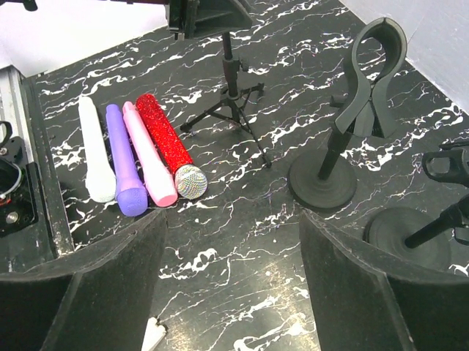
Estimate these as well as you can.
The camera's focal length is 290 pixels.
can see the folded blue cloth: no
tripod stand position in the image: <232, 73>
